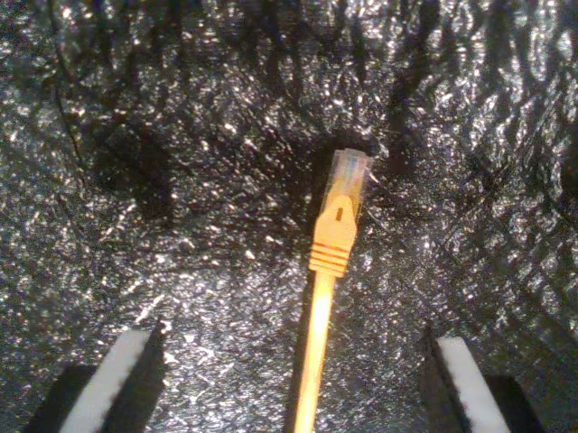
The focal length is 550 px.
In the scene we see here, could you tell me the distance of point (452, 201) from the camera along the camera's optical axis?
17.8cm

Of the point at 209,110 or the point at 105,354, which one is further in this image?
the point at 105,354

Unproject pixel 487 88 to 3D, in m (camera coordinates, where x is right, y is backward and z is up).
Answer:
(0.056, -0.161, 0.037)

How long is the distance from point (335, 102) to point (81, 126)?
0.071m

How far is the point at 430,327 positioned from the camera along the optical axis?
200mm

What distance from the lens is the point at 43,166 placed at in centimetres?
15.5

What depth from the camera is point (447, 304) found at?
19.6 centimetres

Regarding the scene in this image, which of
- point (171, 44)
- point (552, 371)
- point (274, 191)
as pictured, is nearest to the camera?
point (171, 44)

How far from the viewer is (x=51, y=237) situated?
164mm

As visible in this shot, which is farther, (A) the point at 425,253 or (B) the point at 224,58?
(A) the point at 425,253

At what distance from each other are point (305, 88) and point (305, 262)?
5.7 centimetres

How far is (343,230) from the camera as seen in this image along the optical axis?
0.523 ft

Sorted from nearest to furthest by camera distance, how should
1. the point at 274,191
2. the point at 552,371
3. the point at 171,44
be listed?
the point at 171,44
the point at 274,191
the point at 552,371

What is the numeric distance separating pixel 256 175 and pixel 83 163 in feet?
0.160

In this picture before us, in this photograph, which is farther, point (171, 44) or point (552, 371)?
point (552, 371)

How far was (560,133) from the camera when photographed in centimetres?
17.0

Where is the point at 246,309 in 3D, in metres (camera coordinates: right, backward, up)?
(-0.017, -0.185, -0.032)

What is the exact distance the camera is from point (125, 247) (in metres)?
0.170

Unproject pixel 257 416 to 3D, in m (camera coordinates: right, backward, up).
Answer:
(-0.014, -0.204, -0.074)

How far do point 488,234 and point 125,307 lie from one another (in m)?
0.122

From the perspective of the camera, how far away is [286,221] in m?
0.173

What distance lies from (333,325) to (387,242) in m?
0.036

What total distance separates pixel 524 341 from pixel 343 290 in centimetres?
7.6
